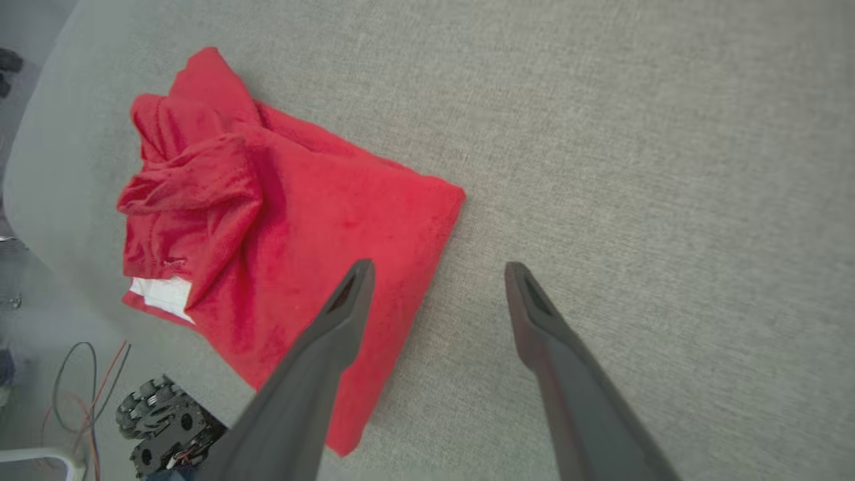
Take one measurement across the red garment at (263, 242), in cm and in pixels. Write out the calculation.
Real span: about 13.1 cm
Edges: (208, 339), (326, 131)
Apparent span = sqrt((326 - 208)^2 + (339 - 131)^2) = 239 px
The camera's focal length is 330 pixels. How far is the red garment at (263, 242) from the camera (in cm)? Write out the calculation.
Distance from the camera = focal length * real span / apparent span = 330 * 13.1 / 239 = 18.1 cm
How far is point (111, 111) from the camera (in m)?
0.300
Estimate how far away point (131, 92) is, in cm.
29.2
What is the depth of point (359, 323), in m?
0.092
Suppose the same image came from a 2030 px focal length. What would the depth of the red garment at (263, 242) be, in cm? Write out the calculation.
Distance from the camera = focal length * real span / apparent span = 2030 * 13.1 / 239 = 111.3 cm
